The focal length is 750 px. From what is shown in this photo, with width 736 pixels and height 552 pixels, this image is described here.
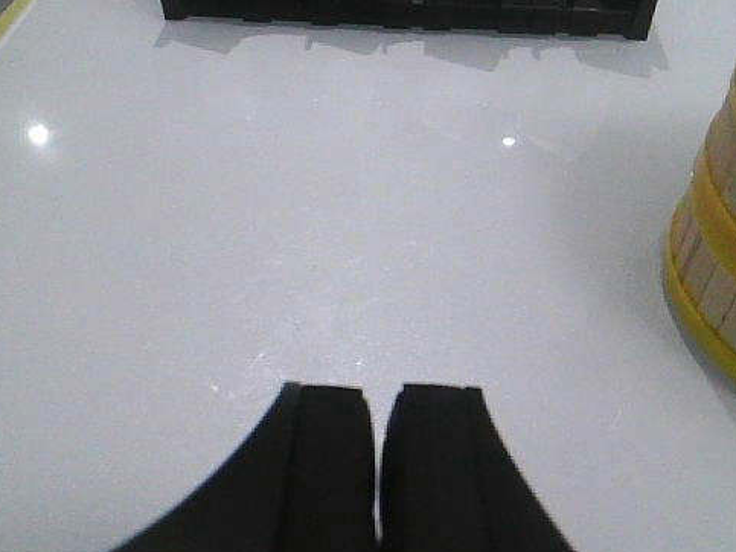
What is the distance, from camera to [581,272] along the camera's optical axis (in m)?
0.429

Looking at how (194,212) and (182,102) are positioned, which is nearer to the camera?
(194,212)

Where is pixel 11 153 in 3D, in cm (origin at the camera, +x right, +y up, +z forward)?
(-23.9, 8.2, 50.8)

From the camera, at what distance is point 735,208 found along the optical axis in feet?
1.141

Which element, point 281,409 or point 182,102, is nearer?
point 281,409

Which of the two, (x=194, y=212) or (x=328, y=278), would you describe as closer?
(x=328, y=278)

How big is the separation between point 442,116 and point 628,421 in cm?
26.3

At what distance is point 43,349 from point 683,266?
13.38 inches

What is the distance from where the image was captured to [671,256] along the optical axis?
415 millimetres

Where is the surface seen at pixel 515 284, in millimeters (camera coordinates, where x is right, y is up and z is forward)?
(84, -5, 420)

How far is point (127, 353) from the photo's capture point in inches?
15.39

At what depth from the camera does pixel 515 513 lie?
3.35 inches

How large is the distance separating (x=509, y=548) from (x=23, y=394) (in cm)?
35.1

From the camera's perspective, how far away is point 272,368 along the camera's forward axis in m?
0.381

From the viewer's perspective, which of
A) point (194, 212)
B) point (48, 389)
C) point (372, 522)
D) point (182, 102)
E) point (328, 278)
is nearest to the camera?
point (372, 522)

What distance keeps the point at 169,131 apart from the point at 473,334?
26.6cm

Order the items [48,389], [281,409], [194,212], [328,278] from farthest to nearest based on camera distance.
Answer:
[194,212] > [328,278] > [48,389] > [281,409]

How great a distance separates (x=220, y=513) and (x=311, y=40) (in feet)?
1.876

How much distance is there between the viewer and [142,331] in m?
0.400

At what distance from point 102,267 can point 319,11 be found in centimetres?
30.1

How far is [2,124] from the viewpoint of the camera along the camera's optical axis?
20.90 inches

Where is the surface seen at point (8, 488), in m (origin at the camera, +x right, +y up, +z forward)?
(-0.161, -0.095, 0.341)

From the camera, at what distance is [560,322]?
40.3cm
